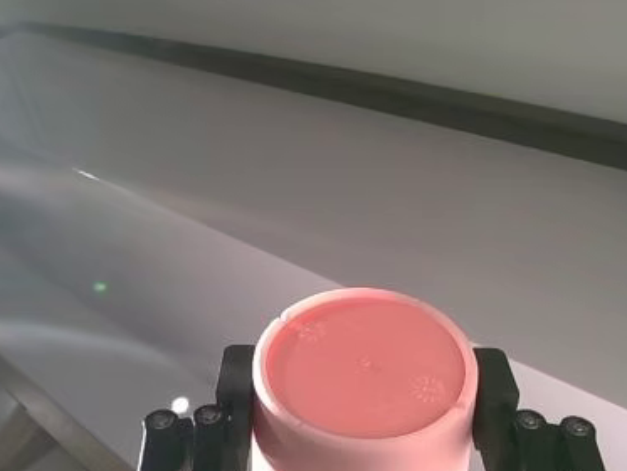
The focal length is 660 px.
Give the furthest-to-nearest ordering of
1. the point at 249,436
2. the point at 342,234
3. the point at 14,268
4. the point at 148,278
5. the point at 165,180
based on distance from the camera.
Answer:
1. the point at 14,268
2. the point at 148,278
3. the point at 165,180
4. the point at 342,234
5. the point at 249,436

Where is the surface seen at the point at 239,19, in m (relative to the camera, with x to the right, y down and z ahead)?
(-0.134, -0.389, 1.233)

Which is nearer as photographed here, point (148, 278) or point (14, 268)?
point (148, 278)

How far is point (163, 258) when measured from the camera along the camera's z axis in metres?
1.134

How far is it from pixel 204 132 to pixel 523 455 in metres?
1.091

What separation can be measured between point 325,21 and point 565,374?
70.1 cm

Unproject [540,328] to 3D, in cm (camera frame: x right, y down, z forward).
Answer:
(24.0, 9.9, 69.3)

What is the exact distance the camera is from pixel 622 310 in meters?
0.692

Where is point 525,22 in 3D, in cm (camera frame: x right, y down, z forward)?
(26.9, -26.9, 86.1)

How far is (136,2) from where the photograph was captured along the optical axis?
4.631 feet

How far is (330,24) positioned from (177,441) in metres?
1.029

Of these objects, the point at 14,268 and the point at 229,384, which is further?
the point at 14,268

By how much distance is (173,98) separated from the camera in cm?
132.5

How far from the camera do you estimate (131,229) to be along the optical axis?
1151 mm

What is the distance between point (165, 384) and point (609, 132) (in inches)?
40.31

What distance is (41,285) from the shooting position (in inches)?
71.25

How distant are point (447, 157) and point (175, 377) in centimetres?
82.0

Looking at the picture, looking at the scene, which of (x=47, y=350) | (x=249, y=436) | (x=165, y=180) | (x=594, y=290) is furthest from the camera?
(x=47, y=350)

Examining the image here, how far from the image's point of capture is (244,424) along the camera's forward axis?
0.506ft

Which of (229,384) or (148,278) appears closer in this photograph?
(229,384)

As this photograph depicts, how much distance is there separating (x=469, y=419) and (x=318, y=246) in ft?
2.369

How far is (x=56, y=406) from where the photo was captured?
1480mm

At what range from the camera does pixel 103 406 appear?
144.4 centimetres
